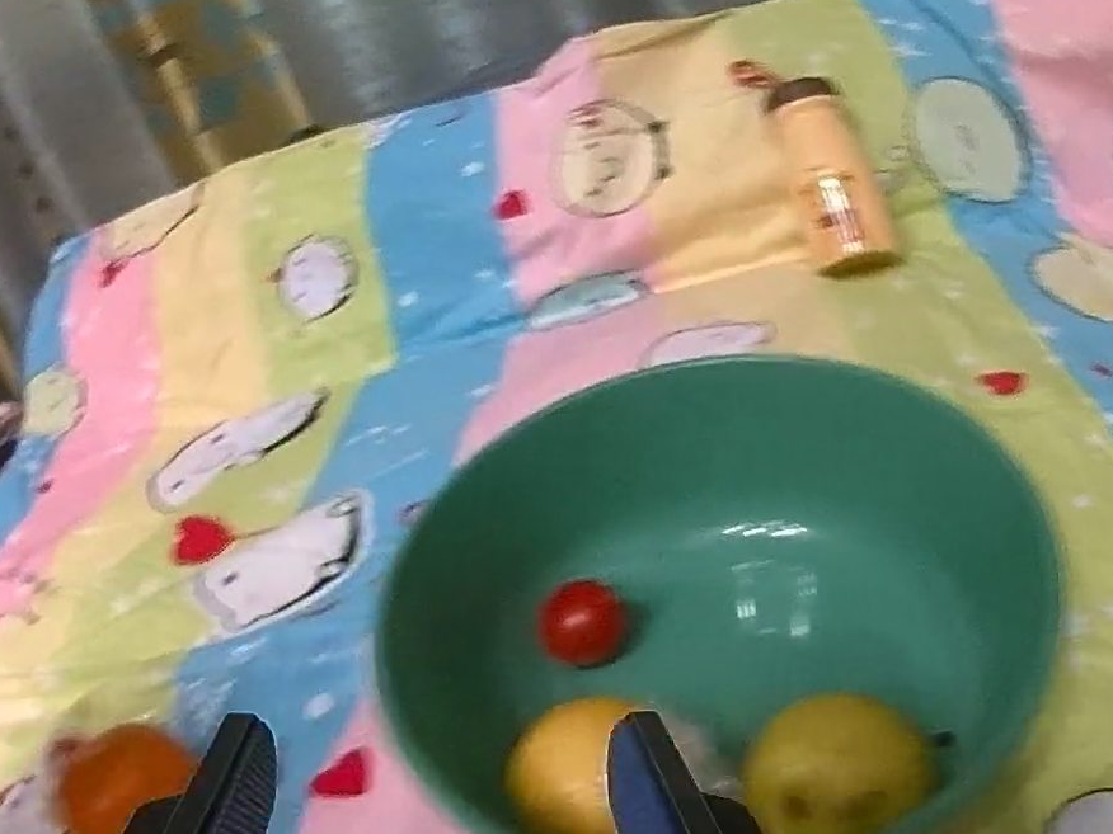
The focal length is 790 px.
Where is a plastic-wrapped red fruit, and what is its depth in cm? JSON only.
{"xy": [581, 623], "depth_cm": 27.8}
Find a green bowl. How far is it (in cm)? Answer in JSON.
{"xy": [801, 526], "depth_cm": 28.7}
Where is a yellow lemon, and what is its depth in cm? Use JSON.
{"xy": [835, 767], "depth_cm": 17.4}
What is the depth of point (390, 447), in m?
0.53
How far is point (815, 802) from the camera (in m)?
0.17
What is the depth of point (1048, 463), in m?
0.28
